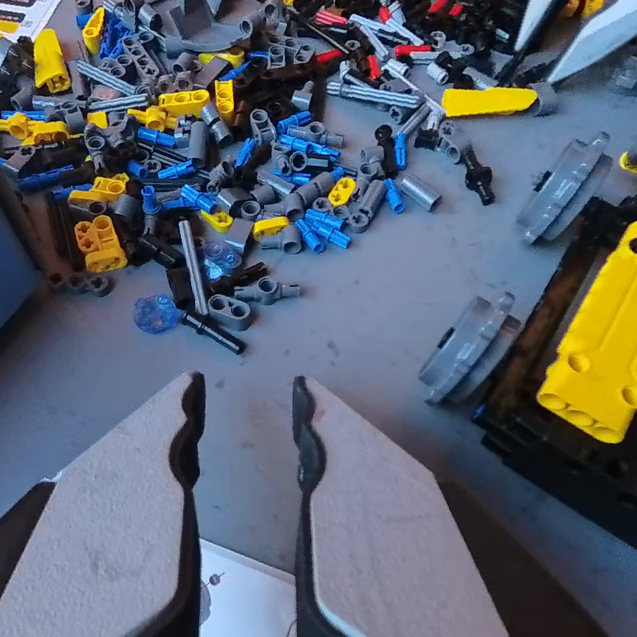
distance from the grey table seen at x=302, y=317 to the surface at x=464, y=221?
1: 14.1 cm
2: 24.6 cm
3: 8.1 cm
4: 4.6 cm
3

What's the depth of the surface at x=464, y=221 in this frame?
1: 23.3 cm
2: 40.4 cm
1

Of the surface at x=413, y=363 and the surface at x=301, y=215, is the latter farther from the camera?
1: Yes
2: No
1

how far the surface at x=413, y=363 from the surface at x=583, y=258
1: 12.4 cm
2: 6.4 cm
2

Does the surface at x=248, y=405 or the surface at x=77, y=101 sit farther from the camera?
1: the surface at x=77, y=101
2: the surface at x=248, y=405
1

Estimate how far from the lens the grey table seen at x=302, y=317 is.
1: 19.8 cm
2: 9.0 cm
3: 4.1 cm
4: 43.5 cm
1

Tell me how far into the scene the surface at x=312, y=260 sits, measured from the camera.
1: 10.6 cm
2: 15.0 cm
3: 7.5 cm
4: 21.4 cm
4

